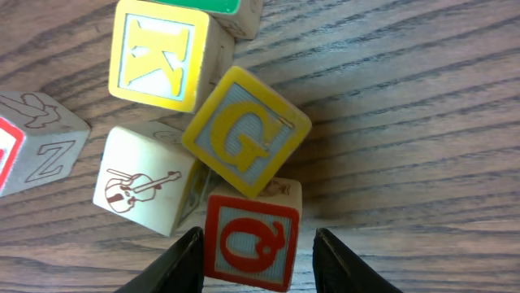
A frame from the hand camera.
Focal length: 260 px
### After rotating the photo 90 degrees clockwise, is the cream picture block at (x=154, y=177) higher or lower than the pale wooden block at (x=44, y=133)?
lower

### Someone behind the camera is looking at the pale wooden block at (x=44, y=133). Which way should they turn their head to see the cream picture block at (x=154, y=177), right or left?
right

